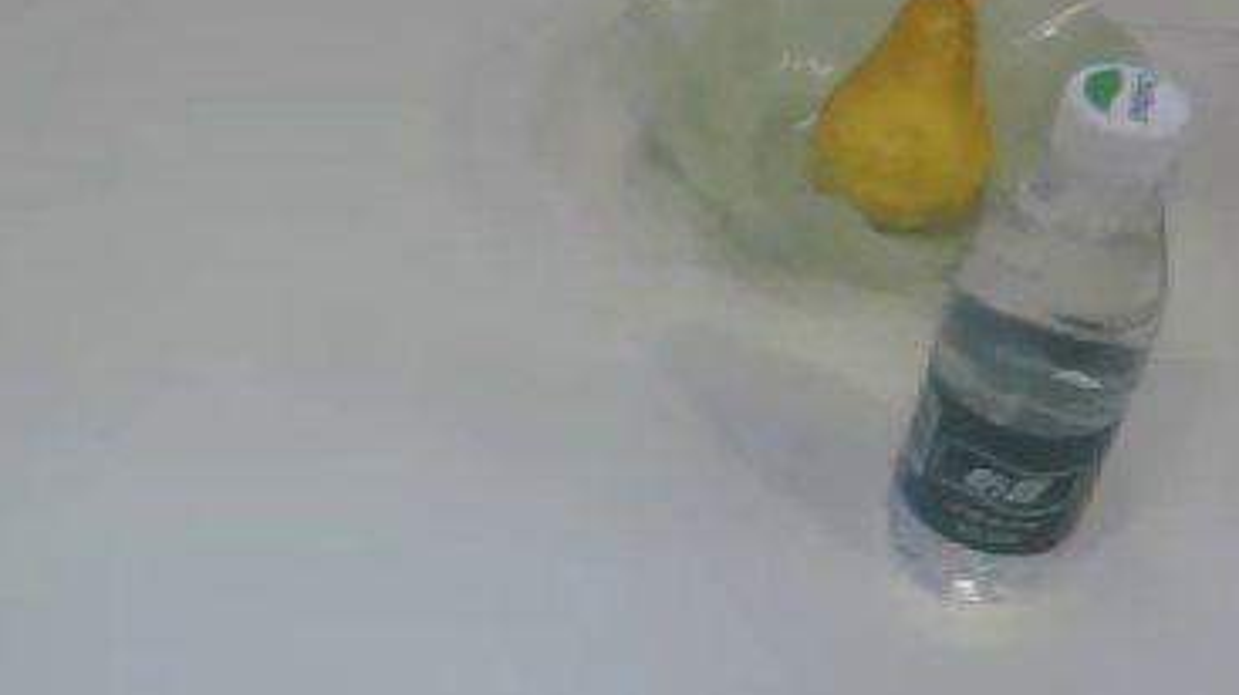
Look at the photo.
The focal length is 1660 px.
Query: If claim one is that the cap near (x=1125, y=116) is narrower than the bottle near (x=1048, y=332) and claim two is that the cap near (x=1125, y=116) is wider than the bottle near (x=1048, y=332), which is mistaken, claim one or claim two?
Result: claim two
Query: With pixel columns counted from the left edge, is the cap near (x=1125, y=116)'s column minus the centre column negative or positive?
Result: positive
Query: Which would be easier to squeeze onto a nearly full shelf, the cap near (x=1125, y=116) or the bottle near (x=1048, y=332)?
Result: the cap
